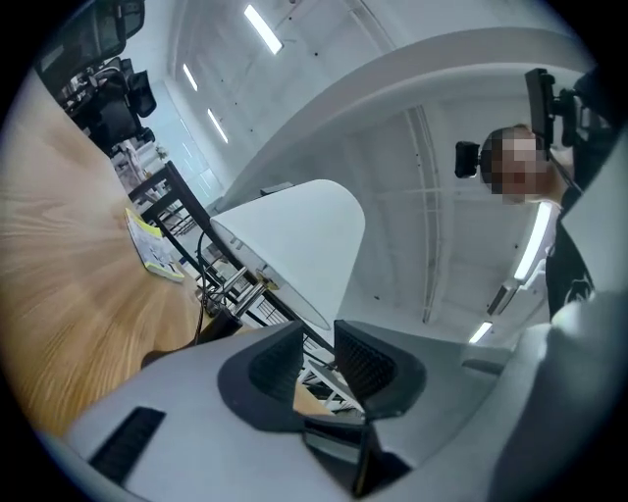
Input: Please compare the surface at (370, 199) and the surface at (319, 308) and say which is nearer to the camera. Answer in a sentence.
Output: Comparing the surface at (370, 199) with the surface at (319, 308), the nearer to the camera is the surface at (319, 308).
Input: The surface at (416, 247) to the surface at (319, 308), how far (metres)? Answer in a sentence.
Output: Taking depth into account, the surface at (416, 247) and the surface at (319, 308) are 3.38 meters apart.
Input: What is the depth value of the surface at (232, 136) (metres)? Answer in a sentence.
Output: The surface at (232, 136) appears at a camera distance of 3.73 meters.
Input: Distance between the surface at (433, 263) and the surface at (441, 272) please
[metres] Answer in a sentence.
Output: The distance separating the surface at (433, 263) and the surface at (441, 272) is roughly 0.31 meters.
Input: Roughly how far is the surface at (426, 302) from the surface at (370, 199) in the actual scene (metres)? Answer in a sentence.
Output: Going straight from the surface at (426, 302) to the surface at (370, 199) covers 3.17 meters.
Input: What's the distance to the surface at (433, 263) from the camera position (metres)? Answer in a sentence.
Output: The surface at (433, 263) has a depth from the camera of 2.57 meters.
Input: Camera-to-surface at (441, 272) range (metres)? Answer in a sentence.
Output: The surface at (441, 272) lies at roughly 2.57 meters from the camera.
